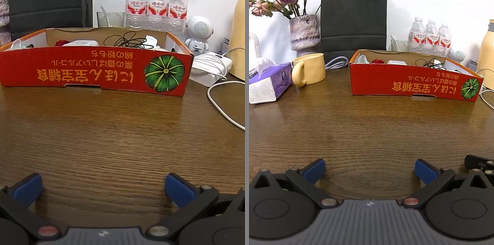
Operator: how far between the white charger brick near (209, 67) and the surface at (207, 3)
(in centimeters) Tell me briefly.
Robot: Just about 33.1 centimetres.
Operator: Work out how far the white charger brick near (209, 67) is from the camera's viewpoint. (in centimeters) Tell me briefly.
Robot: 34.1 centimetres from the camera.
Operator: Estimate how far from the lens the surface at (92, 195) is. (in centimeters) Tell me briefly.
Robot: Its depth is about 14.6 centimetres.
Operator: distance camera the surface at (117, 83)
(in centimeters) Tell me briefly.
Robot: 28.1 centimetres, roughly.
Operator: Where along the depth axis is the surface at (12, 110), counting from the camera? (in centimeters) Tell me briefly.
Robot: 23.9 centimetres, roughly.
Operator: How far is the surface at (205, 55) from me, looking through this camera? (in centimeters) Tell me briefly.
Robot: 39.2 centimetres from the camera.
